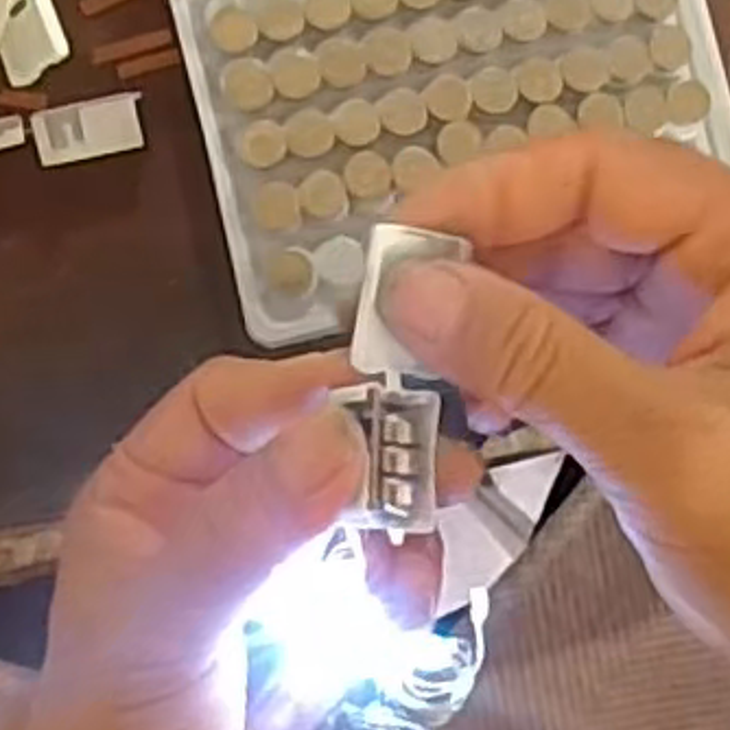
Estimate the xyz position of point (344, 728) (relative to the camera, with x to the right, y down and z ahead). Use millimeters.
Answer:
(-4, 71, 256)

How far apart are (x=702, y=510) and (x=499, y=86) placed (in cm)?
13.2

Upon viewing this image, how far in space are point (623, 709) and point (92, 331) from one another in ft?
0.648

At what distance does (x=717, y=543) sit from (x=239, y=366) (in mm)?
97

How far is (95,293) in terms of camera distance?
319mm

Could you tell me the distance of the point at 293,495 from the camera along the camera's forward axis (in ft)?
0.728

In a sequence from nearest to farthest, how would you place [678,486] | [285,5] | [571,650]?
1. [678,486]
2. [285,5]
3. [571,650]

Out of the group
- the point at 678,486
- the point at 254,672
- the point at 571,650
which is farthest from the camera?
the point at 571,650

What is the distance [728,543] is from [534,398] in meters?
0.040

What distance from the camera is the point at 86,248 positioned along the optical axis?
12.53 inches

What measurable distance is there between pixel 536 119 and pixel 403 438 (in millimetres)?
110

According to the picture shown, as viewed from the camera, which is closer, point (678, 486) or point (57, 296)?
point (678, 486)

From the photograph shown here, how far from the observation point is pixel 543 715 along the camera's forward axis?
396mm

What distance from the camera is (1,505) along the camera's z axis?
317 mm

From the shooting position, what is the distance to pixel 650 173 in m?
0.226

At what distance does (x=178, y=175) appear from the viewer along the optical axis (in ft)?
1.048

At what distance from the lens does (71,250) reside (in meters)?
0.318

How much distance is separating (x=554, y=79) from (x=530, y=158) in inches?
3.44

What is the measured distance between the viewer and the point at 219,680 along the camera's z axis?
239mm

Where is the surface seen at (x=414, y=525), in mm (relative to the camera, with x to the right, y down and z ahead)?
(9, 29, 232)

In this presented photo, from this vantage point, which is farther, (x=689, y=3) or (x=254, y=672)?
(x=689, y=3)

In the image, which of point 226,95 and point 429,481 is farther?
point 226,95

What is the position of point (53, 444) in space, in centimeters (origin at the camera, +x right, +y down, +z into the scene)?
(-7.8, 2.0, 32.0)
